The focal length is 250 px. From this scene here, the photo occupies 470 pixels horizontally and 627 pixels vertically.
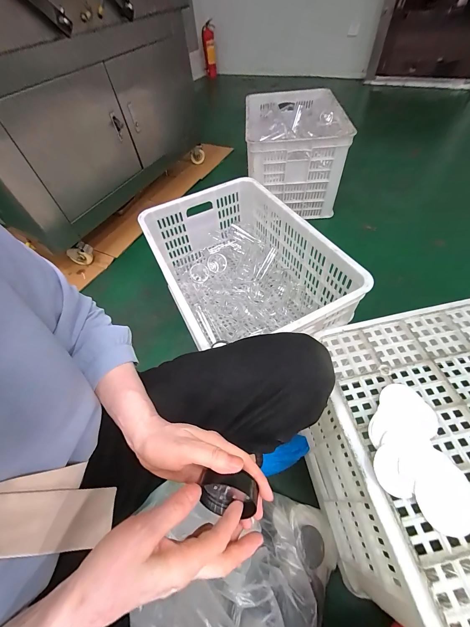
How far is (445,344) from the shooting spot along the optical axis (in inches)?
16.86

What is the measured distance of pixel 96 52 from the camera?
825mm

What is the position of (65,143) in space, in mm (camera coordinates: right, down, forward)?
(-672, -672, 996)

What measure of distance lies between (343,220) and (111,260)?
1.215m

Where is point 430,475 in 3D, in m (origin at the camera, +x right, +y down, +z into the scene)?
(0.248, 0.205, 0.320)

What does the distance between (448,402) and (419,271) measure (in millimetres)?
1504

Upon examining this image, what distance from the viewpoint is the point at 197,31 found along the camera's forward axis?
1.971m

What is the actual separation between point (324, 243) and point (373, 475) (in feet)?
1.663

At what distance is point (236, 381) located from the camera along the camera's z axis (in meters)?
0.332

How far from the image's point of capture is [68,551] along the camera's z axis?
27.1 centimetres

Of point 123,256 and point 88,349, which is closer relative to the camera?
point 88,349

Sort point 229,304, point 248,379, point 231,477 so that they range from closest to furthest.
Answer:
point 231,477, point 248,379, point 229,304

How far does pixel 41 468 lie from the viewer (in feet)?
0.830

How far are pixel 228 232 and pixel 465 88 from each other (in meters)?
2.062

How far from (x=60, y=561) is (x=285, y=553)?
0.375 meters

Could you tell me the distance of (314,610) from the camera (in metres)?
0.420

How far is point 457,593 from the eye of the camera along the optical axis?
0.881 feet

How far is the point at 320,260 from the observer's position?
2.293ft

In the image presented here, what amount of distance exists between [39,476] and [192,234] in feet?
2.642

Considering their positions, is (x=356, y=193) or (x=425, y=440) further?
(x=356, y=193)

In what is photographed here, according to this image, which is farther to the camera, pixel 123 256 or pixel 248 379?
pixel 123 256

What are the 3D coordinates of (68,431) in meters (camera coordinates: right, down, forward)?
(-0.190, 0.134, 0.287)

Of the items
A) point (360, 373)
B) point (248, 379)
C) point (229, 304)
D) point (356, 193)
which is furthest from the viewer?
point (356, 193)
